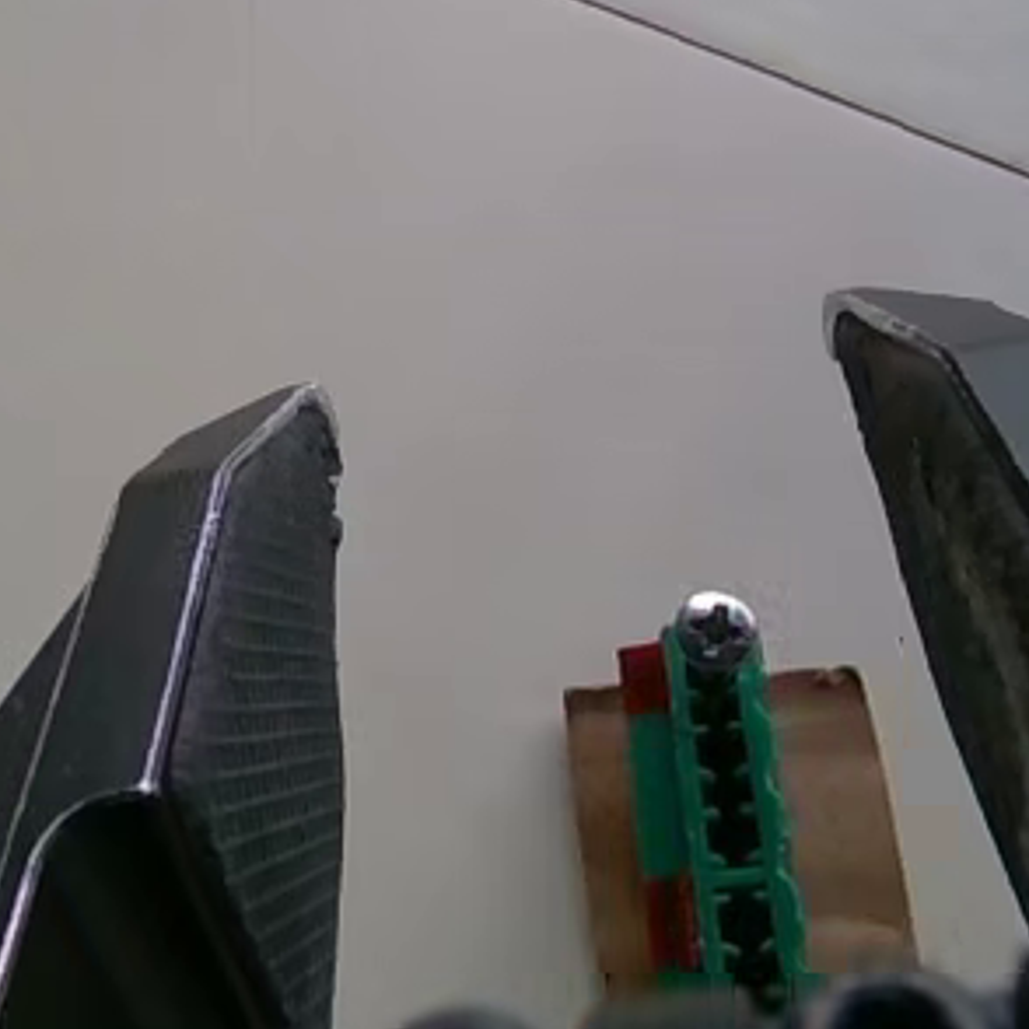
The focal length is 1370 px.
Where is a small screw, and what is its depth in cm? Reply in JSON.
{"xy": [715, 628], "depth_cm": 10.3}
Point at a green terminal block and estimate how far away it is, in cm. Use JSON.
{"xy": [722, 897], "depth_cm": 9.9}
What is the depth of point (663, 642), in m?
0.106
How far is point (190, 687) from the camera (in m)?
0.067
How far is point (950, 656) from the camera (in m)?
0.090
